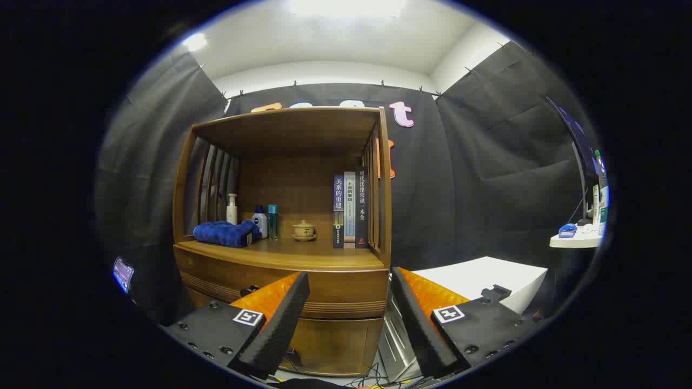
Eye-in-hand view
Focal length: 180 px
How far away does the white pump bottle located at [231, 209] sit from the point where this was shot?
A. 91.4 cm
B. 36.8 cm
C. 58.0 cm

C.

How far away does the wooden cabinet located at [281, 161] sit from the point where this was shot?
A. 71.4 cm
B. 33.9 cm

A.

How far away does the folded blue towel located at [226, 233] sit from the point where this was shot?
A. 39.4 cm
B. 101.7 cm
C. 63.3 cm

A.

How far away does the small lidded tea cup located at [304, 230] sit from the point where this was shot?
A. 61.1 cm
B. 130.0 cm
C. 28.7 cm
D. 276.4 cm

A.

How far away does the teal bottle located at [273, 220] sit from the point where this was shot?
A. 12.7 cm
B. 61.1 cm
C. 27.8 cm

B.

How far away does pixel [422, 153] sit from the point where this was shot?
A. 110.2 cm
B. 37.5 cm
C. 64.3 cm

A.

